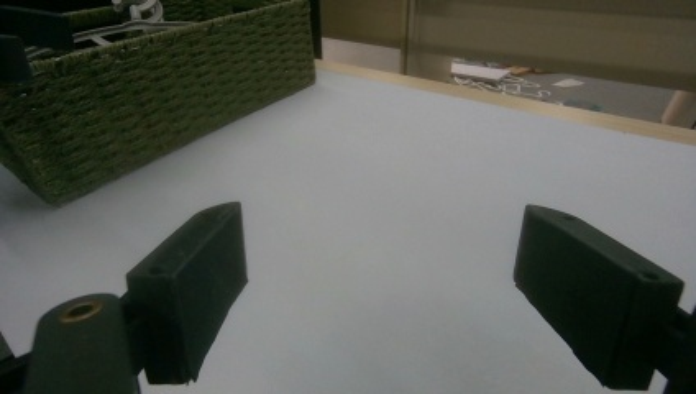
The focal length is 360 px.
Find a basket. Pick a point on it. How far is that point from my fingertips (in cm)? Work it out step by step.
Where the fingertips would meet: at (375, 217), depth ≈ 11.2 cm
Basket: at (122, 100), depth ≈ 34.2 cm
Forward = object depth - fingertip depth = 34.2 - 11.2 = 23.0 cm
Right of the fingertips ≈ -22.6 cm
Down from the fingertips ≈ -9.9 cm
Straight-line distance = √(forward² + right² + down²) = √(23.0² + (-22.6)² + (-9.9)²) = 33.7 cm
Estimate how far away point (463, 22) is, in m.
1.640
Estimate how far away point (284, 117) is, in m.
0.463
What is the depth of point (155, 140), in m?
0.381
